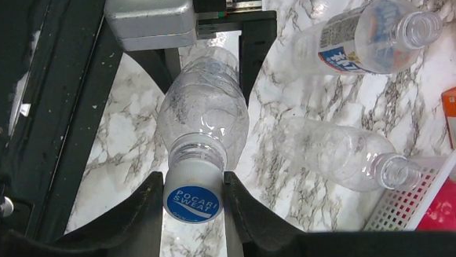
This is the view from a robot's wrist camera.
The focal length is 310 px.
Operator: Starting your eye at the wet bottle located at <380, 38> in the image and moving it to the labelled bottle located at <203, 113>, does your gaze move right or left?
Robot: left
Operator: Suppose someone pokes the basket located at <399, 211> so it slides right in the picture; does it go toward the centre or away from the centre of the frame?
Robot: away from the centre
Operator: Sweeping sideways from the photo's centre, which direction gets you to the basket located at <399, 211> before you hit the edge, left or right?
Robot: right
Operator: Listing them left to right as the camera sees them, which should I name first, the labelled bottle located at <203, 113> or the wet bottle located at <380, 38>?
Robot: the labelled bottle
